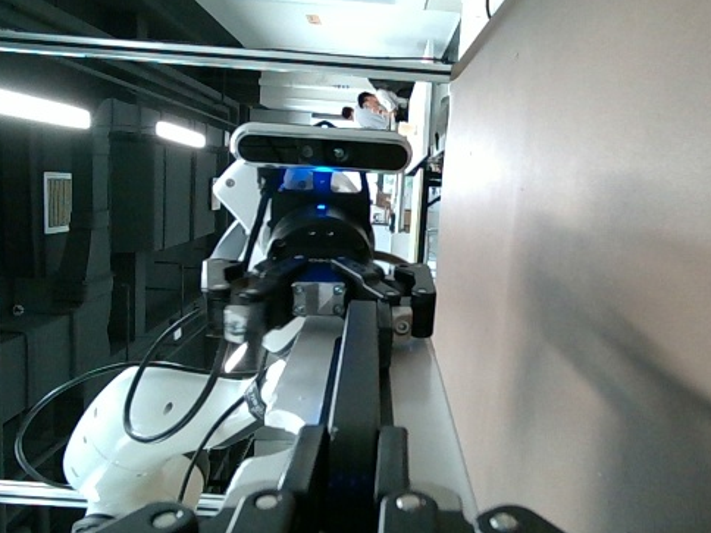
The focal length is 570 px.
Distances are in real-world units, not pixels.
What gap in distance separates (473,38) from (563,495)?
89.8 cm

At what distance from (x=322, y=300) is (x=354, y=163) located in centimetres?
8.7

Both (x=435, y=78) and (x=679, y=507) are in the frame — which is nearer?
(x=679, y=507)

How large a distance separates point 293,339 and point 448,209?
3.305ft

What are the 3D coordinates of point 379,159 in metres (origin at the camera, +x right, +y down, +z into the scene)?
(0.015, -0.063, 0.335)

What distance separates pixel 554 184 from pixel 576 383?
7.34 inches

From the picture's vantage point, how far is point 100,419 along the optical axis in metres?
0.66

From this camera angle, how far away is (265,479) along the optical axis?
0.16 metres

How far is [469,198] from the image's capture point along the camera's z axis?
99.3 cm

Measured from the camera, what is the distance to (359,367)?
0.19 meters

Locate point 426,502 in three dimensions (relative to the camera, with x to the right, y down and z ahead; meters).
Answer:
(0.015, 0.050, 0.119)

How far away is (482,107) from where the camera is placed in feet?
3.02

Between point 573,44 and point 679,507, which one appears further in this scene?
point 573,44

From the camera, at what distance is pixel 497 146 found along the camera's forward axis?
77.4 cm

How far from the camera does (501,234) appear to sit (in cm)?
71.4

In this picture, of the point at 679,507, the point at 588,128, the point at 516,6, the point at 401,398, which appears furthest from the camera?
the point at 516,6

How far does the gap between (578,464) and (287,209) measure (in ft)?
0.91

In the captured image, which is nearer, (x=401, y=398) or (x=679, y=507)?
(x=401, y=398)

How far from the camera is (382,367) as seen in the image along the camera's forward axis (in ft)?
0.79

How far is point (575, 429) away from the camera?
41.6cm

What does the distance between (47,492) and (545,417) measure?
1.48 metres

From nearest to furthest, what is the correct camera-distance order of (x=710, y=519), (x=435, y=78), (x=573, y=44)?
(x=710, y=519), (x=573, y=44), (x=435, y=78)

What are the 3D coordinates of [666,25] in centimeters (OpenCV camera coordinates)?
(18.1, -14.0, 31.4)
